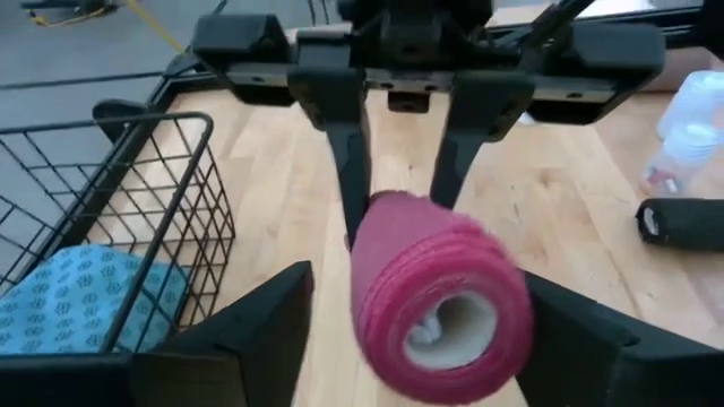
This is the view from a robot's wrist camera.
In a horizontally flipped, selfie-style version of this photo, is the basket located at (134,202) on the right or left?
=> Right
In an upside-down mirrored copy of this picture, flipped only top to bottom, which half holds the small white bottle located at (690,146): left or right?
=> Right
